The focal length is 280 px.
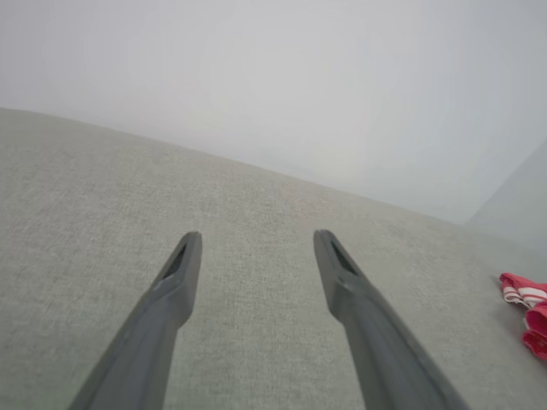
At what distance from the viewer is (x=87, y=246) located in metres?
0.184

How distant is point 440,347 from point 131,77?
1.747 feet

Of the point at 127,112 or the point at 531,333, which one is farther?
the point at 127,112

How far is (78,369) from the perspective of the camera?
0.128 m

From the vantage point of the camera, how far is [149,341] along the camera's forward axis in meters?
0.062

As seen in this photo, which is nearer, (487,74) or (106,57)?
(106,57)

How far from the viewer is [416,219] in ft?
1.377

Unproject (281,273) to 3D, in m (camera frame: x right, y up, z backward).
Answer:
(0.007, -0.055, -0.225)

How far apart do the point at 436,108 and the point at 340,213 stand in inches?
15.03

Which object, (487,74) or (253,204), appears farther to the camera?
(487,74)

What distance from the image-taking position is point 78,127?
0.323 metres

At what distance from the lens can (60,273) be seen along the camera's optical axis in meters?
0.163

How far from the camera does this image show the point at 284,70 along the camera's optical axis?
1.574ft

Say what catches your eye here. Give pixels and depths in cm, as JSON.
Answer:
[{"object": "pale wall", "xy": [296, 74], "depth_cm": 48.6}]

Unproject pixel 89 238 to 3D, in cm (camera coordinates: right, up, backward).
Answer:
(-13.0, -2.4, -19.0)

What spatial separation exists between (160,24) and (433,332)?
51.6 centimetres

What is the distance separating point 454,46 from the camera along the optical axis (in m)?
0.502

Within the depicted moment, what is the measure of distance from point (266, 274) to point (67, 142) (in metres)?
0.253
